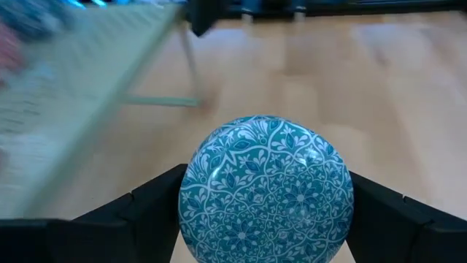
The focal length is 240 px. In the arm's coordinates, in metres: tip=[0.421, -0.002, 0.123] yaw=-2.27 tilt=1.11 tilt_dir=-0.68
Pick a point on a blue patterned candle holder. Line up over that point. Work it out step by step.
Blue patterned candle holder: pixel (266, 188)
Where the gripper would land: (257, 175)
Error right in the picture ≈ 0.002 m
Error up in the picture ≈ -0.021 m
Picture right, in the arm's axes = (cos(yaw), sin(yaw)) = (cos(-2.27), sin(-2.27)) = (-0.644, -0.765)
Picture up, in the arm's axes = (-sin(yaw), cos(yaw)) = (0.765, -0.644)
Move = error right × picture right + error up × picture up = 0.002 × (-0.644, -0.765) + (-0.021) × (0.765, -0.644) = (-0.017, 0.012) m
Goal = tip + move = (0.421, -0.002) + (-0.017, 0.012) = (0.404, 0.010) m
Distance to move = √((-0.017)² + 0.012²) = 0.021 m
Lined up to begin with (within 0.02 m)? 0.021 ≥ 0.02, so no
